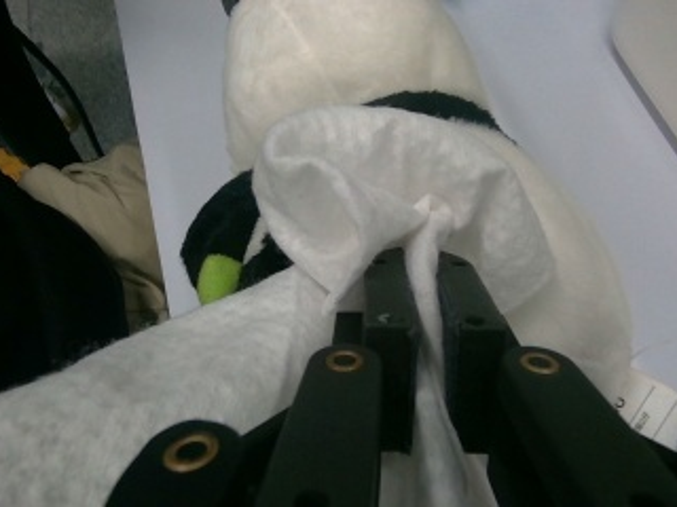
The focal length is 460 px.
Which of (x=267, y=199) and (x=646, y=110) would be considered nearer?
(x=267, y=199)

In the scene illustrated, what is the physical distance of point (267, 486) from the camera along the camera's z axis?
4.9 cm

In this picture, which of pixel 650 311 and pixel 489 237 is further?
pixel 650 311

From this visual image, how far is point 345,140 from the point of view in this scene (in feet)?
0.397

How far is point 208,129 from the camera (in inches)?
12.02

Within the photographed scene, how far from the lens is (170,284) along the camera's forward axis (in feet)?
0.860

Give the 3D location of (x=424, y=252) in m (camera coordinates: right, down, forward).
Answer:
(0.021, 0.000, 0.111)

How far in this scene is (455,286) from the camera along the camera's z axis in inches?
3.51

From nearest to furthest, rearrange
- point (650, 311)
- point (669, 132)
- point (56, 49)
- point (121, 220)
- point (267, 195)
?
point (267, 195) → point (650, 311) → point (669, 132) → point (121, 220) → point (56, 49)

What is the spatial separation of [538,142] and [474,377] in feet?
0.793

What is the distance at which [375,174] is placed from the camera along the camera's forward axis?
4.90 inches

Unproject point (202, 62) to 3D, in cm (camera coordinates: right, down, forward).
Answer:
(-9.6, -13.5, 33.0)

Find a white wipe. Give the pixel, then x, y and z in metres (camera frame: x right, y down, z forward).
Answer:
[386,201], at (0.012, -0.013, 0.117)

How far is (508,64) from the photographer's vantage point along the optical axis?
0.992 ft

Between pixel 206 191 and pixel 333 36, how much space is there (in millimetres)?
145

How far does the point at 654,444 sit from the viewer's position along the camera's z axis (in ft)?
0.193

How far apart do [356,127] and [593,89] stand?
0.792 feet

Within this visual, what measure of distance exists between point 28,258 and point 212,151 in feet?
0.521
